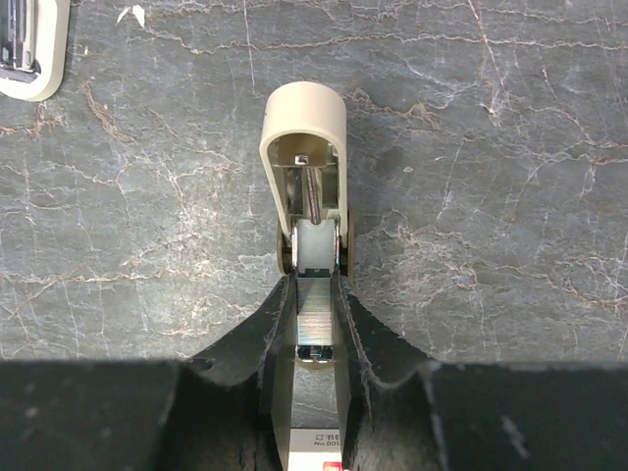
lens-to-surface at (346, 253) distance = 15.2 cm
nearer item, the surface at (282, 325) vs the surface at (92, 55) = the surface at (282, 325)
the surface at (547, 118) camera distance = 15.9 cm
the surface at (245, 48) to the surface at (346, 253) dist = 8.9 cm
